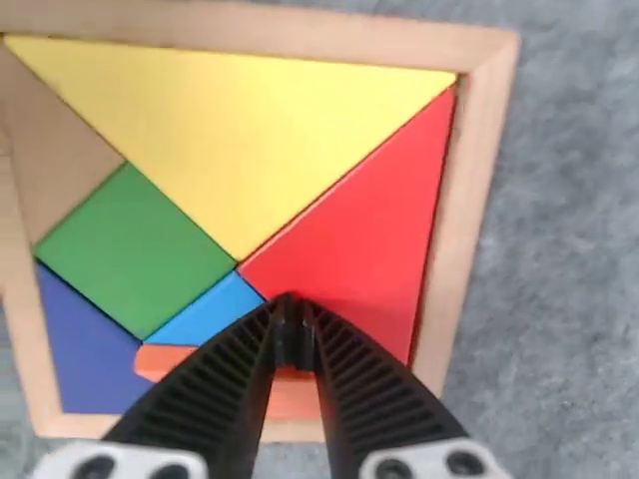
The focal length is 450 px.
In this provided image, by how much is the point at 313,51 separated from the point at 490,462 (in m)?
0.087

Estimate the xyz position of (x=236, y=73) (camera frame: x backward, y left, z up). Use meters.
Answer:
(-0.100, 0.021, 0.037)

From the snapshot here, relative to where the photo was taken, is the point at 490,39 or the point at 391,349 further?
the point at 391,349

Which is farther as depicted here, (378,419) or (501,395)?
(501,395)

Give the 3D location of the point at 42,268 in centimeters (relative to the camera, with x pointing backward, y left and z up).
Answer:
(-11.3, 7.2, -0.7)

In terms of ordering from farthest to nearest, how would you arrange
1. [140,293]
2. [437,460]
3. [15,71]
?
[140,293]
[15,71]
[437,460]

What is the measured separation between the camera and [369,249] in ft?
0.388

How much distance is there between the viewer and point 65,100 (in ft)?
0.326

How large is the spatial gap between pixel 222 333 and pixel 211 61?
61 millimetres

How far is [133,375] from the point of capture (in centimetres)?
12.7

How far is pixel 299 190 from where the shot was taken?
11.0cm

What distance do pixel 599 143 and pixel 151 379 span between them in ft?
0.451

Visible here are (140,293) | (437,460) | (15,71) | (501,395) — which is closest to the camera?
(437,460)

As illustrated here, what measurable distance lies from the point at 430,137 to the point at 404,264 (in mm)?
34

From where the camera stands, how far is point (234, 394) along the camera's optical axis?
0.093 m

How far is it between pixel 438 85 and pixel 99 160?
0.262ft

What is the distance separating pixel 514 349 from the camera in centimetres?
14.1

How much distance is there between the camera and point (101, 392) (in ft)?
0.421

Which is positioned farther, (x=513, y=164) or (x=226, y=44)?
(x=513, y=164)

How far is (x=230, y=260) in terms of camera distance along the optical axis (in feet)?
0.380

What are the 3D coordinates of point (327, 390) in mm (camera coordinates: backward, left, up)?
(-94, 0, -31)

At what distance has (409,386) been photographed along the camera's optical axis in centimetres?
9.3

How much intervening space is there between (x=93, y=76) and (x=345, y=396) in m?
0.087
